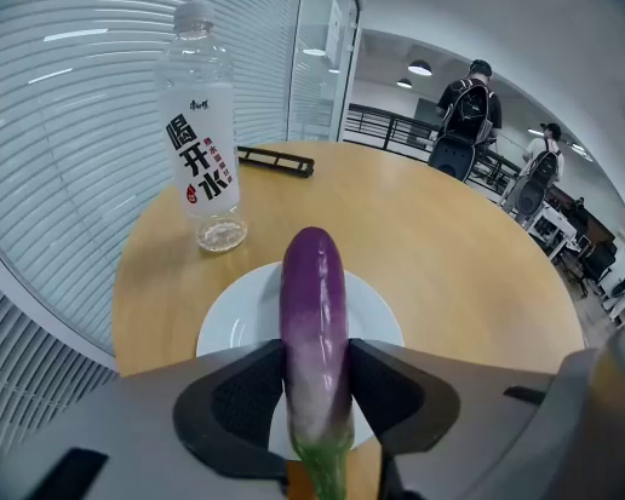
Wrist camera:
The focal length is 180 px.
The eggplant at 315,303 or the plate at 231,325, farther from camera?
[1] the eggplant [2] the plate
2

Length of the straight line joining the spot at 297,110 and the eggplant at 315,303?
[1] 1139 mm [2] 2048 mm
1

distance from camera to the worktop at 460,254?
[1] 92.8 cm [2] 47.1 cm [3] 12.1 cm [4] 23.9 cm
4

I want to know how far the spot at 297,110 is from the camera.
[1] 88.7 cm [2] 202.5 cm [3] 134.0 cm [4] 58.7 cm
1

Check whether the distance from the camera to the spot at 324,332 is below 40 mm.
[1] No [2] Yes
1

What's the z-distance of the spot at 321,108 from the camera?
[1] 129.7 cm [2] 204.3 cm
1

